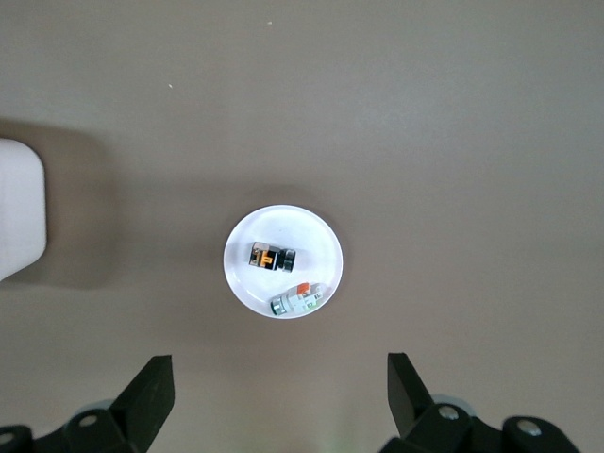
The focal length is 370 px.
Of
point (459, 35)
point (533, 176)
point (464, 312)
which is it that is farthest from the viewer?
point (464, 312)

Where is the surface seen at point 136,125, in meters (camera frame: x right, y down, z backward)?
(-0.251, -0.153, -0.544)

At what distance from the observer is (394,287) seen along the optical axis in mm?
590

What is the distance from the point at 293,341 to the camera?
24.23 inches

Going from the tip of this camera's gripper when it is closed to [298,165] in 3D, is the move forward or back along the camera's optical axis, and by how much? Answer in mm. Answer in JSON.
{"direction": "forward", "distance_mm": 387}

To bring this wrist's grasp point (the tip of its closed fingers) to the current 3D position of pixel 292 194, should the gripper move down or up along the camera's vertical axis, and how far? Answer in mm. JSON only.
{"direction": "up", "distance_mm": 110}

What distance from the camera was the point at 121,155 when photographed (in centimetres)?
55.4

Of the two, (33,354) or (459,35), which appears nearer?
(459,35)

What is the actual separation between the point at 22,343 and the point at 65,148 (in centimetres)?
35.6

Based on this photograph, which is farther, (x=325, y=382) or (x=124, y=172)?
(x=325, y=382)

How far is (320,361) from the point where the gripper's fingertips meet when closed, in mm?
491

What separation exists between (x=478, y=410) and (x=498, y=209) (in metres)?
0.358

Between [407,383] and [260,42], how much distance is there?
0.511 m

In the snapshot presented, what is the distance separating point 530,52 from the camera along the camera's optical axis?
0.507m

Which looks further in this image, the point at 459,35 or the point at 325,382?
the point at 325,382

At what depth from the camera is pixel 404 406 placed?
0.403 ft

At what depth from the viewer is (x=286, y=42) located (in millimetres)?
513

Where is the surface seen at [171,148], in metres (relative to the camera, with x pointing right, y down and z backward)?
(-0.200, -0.120, -0.550)

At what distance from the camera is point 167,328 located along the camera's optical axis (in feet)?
2.022

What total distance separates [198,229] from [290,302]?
185mm

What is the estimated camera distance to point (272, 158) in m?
0.549

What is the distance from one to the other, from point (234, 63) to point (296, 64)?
8.9cm

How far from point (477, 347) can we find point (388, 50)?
493mm

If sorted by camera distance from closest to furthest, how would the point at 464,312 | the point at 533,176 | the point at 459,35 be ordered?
1. the point at 459,35
2. the point at 533,176
3. the point at 464,312

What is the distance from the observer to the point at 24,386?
649mm

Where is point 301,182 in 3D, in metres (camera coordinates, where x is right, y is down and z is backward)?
(-0.004, -0.069, -0.556)

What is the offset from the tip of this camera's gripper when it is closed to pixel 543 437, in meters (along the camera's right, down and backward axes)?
(0.071, -0.007, 0.073)
